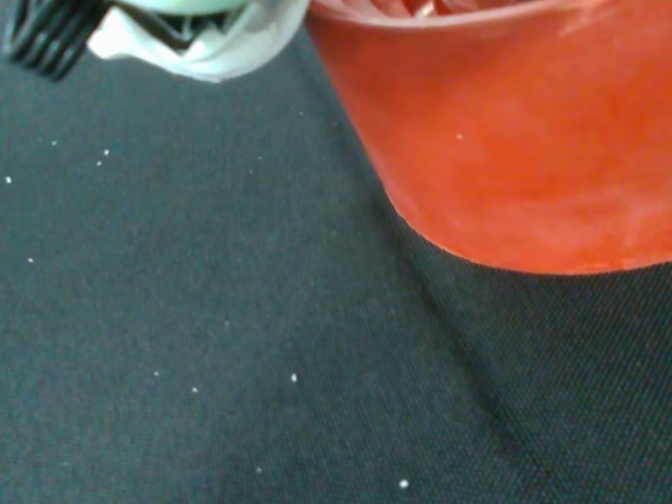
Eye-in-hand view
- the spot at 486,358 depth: 117 mm.
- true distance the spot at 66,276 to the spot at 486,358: 101 mm.
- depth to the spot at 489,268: 129 mm.
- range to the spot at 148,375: 141 mm.
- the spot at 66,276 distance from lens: 170 mm.
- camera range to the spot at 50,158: 207 mm.
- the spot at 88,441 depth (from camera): 135 mm.
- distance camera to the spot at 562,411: 107 mm.
